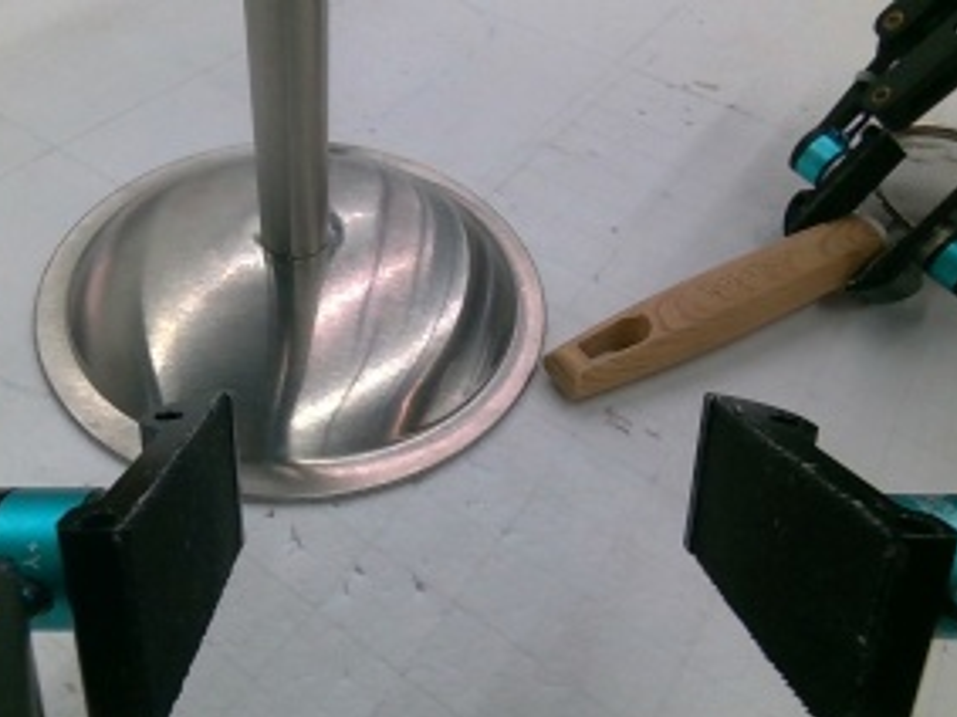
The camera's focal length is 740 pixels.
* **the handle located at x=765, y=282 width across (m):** 0.021
